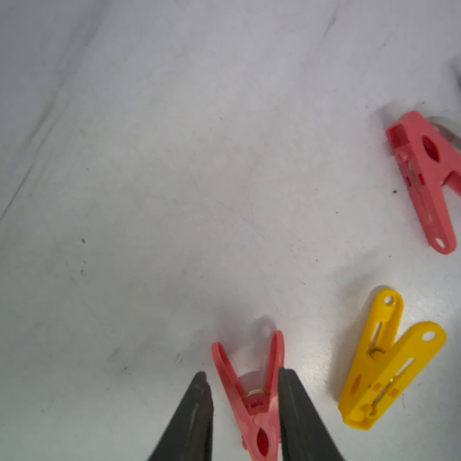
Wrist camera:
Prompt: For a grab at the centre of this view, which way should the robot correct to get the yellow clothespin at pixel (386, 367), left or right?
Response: Right.

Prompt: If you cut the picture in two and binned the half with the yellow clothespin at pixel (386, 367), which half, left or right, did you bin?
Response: Right.

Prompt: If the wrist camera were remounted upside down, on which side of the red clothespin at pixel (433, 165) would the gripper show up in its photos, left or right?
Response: Right.

